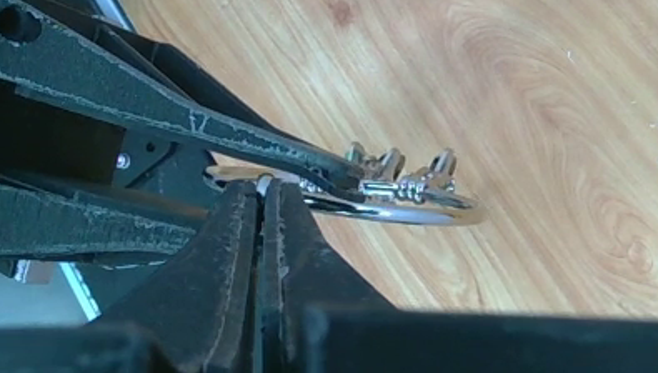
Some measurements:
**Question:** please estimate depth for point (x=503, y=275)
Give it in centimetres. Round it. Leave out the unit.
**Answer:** 40

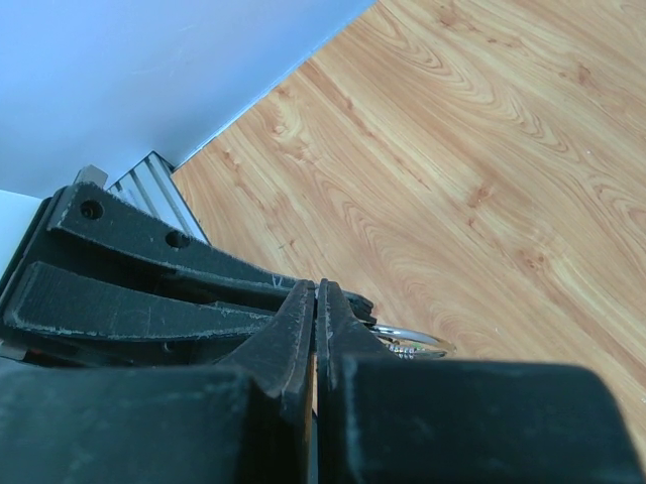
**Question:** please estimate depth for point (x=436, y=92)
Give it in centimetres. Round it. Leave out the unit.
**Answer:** 54

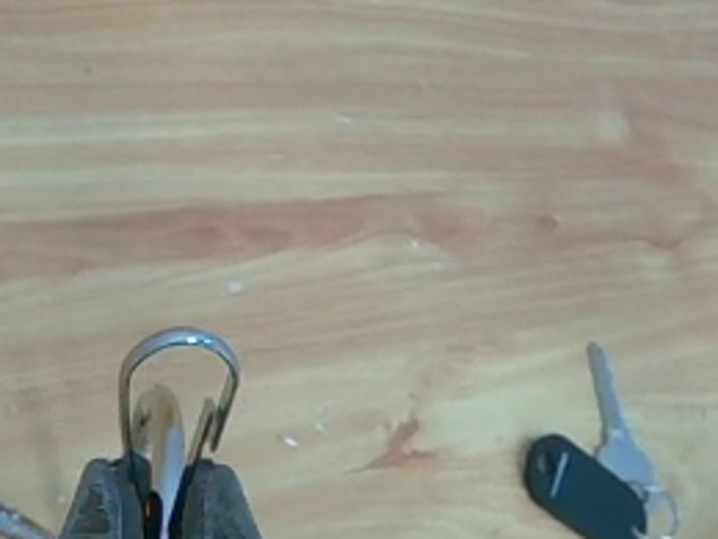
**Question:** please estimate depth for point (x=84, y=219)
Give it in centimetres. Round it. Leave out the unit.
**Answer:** 27

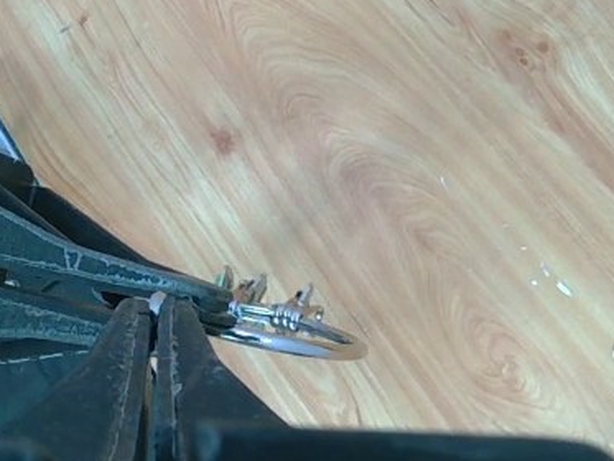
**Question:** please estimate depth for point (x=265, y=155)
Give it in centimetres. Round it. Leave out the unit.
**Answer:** 42

